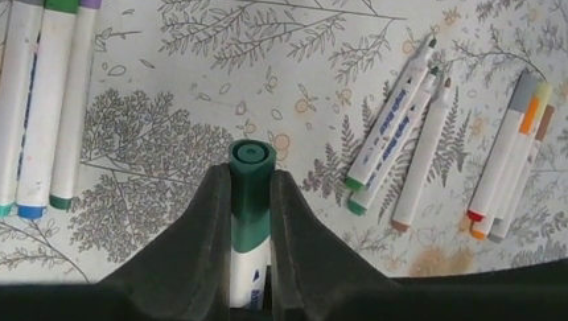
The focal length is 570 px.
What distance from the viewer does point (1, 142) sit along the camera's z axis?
0.767ft

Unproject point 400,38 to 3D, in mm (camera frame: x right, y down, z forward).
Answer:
(74, -78, 360)

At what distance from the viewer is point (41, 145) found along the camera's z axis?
24.0cm

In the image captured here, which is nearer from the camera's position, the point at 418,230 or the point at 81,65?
the point at 81,65

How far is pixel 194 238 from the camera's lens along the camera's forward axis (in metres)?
0.098

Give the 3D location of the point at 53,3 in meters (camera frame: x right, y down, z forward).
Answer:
(-0.094, -0.064, 0.224)

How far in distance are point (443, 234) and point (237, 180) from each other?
0.354 m

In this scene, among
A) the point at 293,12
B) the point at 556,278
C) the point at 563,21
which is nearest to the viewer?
the point at 556,278

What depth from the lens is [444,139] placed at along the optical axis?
1.374 ft

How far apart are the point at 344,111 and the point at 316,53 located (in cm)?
4.6

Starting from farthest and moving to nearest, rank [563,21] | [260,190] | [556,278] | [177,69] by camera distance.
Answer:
[563,21] → [177,69] → [556,278] → [260,190]

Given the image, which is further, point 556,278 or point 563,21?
point 563,21

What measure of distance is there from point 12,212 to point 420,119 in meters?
0.262

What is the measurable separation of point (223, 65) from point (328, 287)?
227 millimetres

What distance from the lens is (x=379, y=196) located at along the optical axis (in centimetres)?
39.6

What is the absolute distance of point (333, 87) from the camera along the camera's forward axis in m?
0.340

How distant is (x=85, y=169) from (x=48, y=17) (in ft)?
0.249

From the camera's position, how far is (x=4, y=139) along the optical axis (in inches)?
9.19

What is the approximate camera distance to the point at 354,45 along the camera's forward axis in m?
0.340

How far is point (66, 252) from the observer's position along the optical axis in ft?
0.908

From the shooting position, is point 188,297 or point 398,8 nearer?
point 188,297

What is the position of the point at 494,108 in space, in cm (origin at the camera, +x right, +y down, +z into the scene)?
(16.3, -4.1, 44.2)

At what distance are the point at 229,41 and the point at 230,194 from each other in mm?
174
